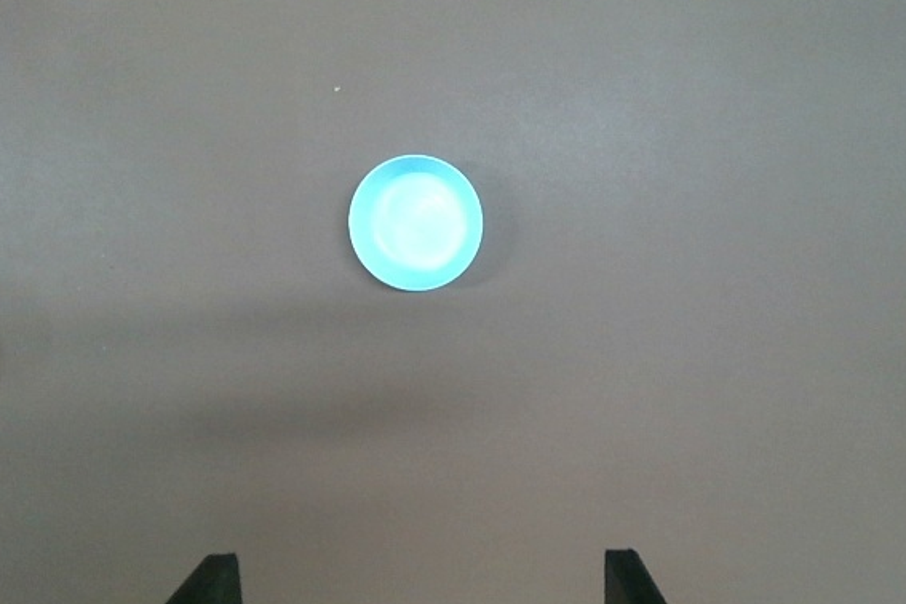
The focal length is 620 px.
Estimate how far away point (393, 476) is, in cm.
63.8
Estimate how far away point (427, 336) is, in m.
0.609
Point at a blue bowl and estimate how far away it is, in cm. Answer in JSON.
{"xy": [414, 221], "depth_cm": 58.0}
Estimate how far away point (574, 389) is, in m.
0.619
